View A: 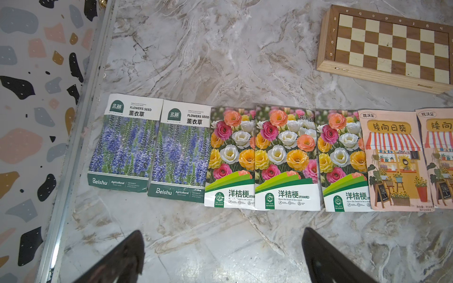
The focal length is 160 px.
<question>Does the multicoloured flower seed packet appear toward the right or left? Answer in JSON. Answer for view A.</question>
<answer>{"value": "right"}</answer>
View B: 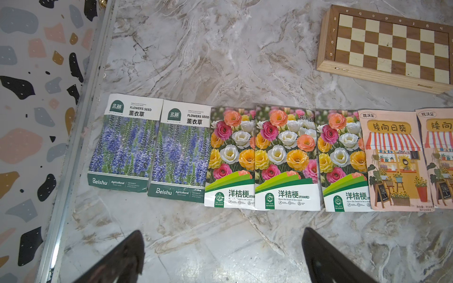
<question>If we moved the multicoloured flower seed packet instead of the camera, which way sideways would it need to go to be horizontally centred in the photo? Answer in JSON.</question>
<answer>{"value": "left"}</answer>
